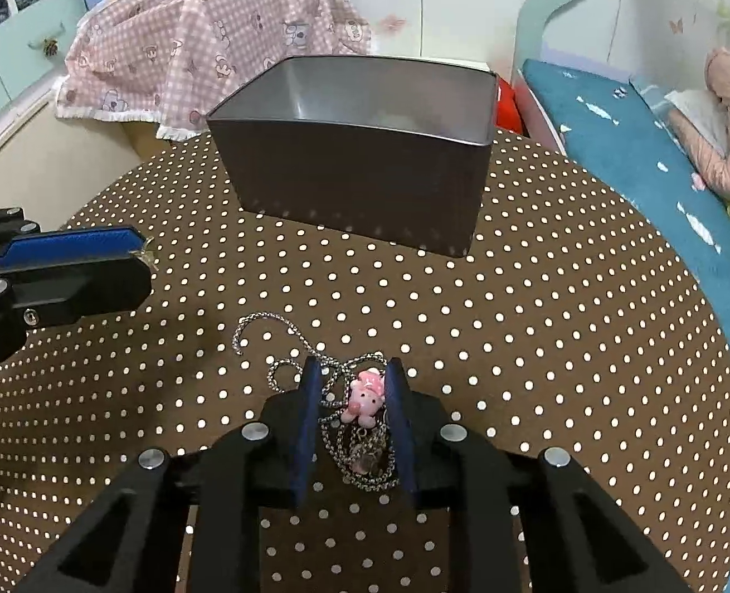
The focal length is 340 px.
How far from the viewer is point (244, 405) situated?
0.456 ft

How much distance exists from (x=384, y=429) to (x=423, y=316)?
0.056m

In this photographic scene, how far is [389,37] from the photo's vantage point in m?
1.072

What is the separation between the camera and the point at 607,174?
631 mm

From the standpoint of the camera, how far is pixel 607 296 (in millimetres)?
155

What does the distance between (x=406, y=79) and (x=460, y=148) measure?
4.00 inches

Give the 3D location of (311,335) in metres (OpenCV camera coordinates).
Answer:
(-0.025, 0.018, 0.156)

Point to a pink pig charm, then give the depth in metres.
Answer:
[364,400], 0.133 metres

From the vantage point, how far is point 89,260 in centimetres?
7.5

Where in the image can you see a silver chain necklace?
(331, 362)

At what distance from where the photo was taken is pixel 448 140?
0.396 ft

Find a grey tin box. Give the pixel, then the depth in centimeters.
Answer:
(352, 181), 15.6 centimeters

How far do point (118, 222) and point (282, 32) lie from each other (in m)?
0.858

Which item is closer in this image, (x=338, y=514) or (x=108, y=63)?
(x=338, y=514)

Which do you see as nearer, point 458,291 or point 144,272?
point 144,272

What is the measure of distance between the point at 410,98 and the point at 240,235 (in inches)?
5.47

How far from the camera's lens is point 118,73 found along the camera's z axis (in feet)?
1.856

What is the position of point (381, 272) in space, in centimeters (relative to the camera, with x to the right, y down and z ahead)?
(0.9, -1.2, 17.3)

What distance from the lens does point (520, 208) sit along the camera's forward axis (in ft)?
0.635

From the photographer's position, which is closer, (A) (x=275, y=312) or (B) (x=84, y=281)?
(B) (x=84, y=281)
